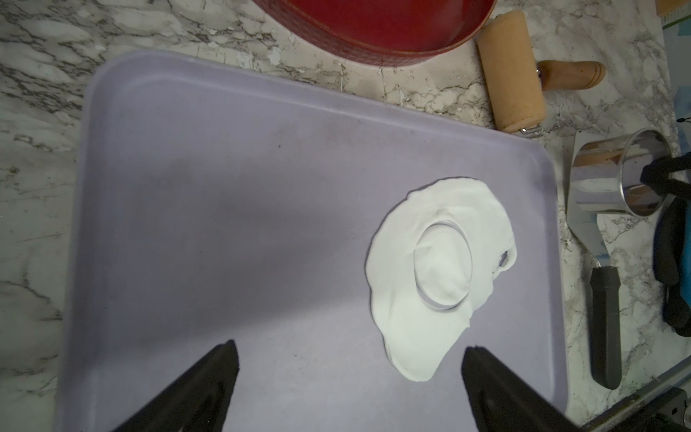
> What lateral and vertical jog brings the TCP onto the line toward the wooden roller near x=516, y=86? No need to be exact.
Translate 0.15 m right and 0.09 m up.
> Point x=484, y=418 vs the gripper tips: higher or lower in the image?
Point x=484, y=418 is lower in the image.
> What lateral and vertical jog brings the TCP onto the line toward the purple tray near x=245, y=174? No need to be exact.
Translate 0.07 m left and 0.04 m up.
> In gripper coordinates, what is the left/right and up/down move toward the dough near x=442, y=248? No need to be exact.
It's 0.08 m right and 0.03 m down.
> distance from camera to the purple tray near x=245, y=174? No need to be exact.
Estimated at 0.16 m.
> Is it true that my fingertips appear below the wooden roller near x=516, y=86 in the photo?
Yes.
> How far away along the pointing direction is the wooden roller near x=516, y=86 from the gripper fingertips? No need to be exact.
Around 0.19 m forward.
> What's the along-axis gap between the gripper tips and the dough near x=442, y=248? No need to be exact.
Roughly 0.11 m ahead of the tips.
